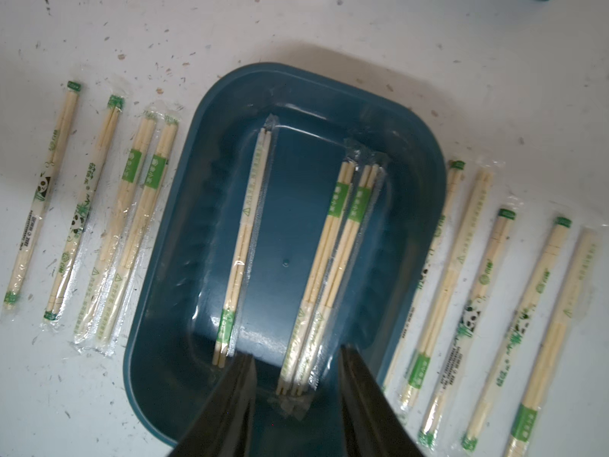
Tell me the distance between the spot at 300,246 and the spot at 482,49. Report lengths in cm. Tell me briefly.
Roughly 22.0 cm in a straight line.
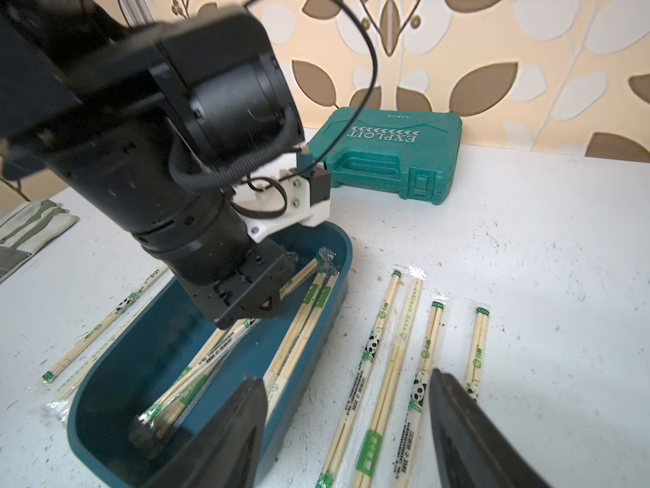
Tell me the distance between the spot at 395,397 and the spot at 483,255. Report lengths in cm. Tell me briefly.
Roughly 19.6 cm in a straight line.
